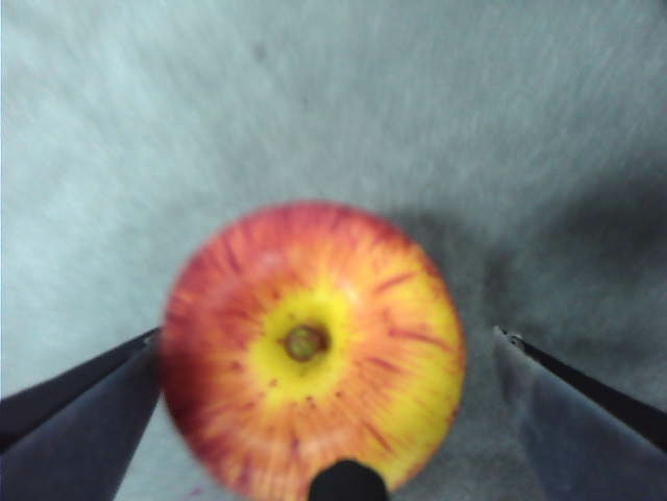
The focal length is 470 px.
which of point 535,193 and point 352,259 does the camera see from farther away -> Point 535,193 is deeper.
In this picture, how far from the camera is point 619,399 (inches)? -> It's about 4 inches away.
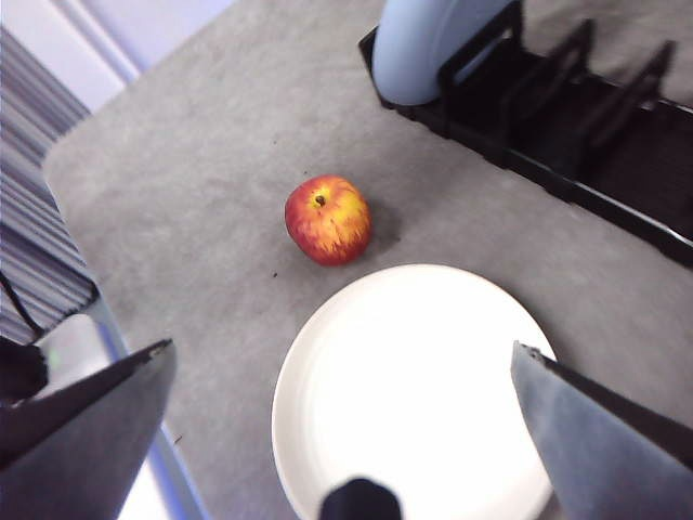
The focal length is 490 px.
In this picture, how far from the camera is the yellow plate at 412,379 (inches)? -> It's about 14 inches away.
